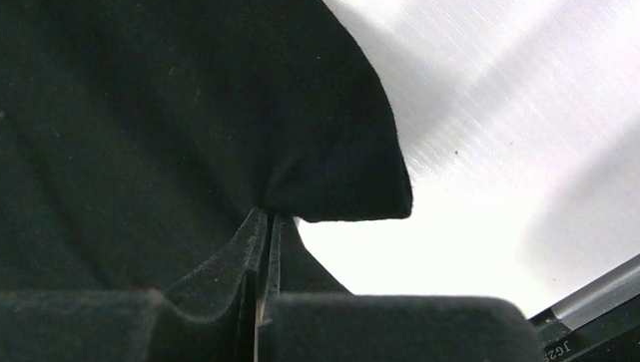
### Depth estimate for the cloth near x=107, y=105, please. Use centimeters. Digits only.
15.6

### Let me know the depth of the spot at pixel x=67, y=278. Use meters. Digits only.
0.191

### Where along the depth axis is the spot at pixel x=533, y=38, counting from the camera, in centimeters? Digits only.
13.6

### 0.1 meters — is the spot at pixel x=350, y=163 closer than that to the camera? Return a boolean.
false

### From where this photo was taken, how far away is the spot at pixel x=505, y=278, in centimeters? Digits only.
17.5

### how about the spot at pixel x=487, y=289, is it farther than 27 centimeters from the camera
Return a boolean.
false

